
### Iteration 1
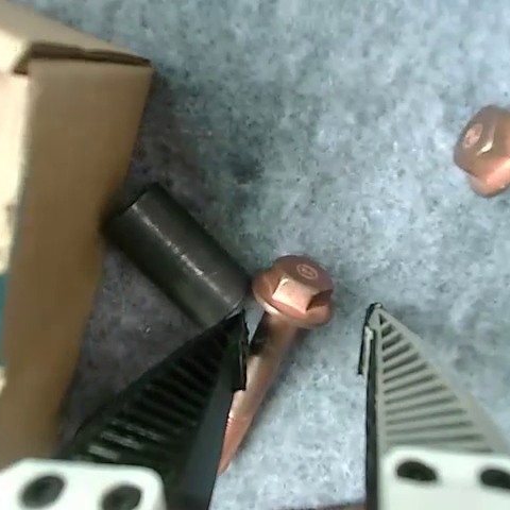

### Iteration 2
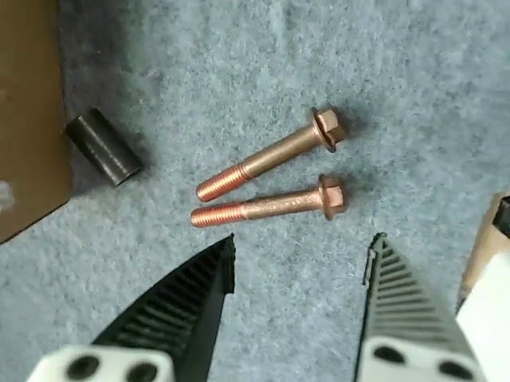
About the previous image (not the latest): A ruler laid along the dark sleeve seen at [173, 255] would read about 34 mm.
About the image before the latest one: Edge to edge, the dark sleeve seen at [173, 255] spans 17 mm.
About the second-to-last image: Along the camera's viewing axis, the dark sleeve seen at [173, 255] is 112 mm out.
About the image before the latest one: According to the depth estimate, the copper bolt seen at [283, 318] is 115 mm from the camera.
